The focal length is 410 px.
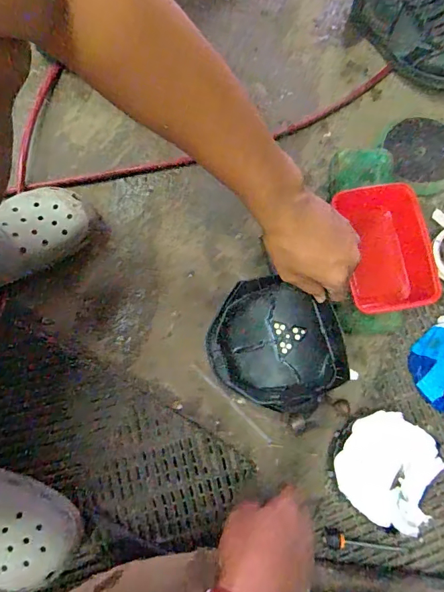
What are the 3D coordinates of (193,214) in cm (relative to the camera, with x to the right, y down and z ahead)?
(-4.7, -13.4, 67.6)

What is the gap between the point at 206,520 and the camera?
0.575 meters

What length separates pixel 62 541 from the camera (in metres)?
0.529

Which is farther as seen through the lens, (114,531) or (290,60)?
(290,60)

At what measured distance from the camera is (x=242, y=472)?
589 millimetres

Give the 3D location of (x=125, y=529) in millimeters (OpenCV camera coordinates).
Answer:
(-128, 310, 573)

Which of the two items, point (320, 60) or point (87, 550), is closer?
point (87, 550)

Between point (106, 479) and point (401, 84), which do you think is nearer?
point (106, 479)

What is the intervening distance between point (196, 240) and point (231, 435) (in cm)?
30.3

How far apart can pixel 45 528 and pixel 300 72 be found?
0.827 metres

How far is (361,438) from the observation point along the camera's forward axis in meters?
0.538

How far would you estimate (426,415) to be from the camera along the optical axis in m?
0.597

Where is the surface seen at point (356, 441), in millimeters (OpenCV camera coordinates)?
(174, 187, 539)

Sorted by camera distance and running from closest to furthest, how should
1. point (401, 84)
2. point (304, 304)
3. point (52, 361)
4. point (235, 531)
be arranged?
point (235, 531) → point (304, 304) → point (52, 361) → point (401, 84)

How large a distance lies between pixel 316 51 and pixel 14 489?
2.797 ft

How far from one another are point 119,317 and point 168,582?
1.125ft

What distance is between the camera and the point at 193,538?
0.572 meters

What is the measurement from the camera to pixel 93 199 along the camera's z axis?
675 millimetres

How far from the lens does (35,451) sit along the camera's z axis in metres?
0.585

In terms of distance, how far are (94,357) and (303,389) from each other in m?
0.308

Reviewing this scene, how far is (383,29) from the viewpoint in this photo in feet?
2.279

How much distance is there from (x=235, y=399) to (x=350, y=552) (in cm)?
24.6

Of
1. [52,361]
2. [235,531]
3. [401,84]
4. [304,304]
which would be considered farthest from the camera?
[401,84]
